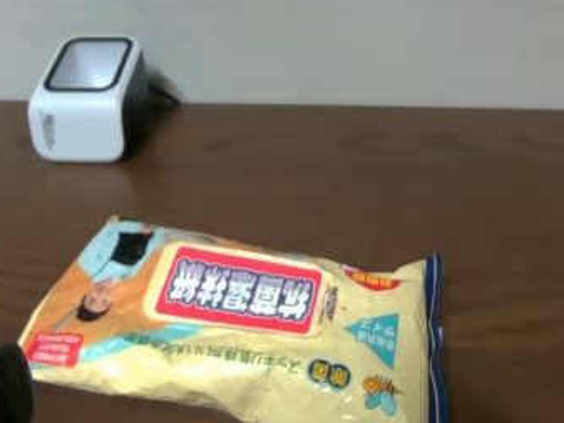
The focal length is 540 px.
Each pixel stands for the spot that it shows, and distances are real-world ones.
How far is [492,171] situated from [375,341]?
264mm

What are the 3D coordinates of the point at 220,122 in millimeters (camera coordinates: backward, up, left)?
(-565, 93, 64)

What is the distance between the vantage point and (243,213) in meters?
0.427

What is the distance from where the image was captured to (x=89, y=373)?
0.263m

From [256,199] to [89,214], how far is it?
0.437 feet

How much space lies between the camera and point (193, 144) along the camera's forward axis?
52.7 centimetres

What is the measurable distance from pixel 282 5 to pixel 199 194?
0.223 m

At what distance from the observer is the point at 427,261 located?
31.0 cm

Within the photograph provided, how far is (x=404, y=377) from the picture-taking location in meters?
0.246

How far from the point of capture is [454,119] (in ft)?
1.806

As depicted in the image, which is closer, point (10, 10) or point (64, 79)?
point (64, 79)

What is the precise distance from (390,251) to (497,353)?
0.103 meters

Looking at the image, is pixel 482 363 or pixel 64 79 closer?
pixel 482 363

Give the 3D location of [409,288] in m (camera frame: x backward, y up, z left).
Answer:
(-0.284, -0.040, -0.067)

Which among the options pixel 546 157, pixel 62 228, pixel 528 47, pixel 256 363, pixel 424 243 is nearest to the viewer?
pixel 256 363

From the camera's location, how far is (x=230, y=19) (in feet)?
1.813

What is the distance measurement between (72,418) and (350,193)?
0.259 m

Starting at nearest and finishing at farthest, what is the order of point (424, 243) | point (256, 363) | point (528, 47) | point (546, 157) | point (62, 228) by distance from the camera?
point (256, 363) < point (424, 243) < point (62, 228) < point (546, 157) < point (528, 47)

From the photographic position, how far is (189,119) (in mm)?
576

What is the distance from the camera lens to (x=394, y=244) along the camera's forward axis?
1.267 ft

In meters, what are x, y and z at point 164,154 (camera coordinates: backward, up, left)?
(-0.513, 0.054, 0.110)

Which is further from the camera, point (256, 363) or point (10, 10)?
point (10, 10)

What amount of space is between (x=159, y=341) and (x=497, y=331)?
7.47 inches
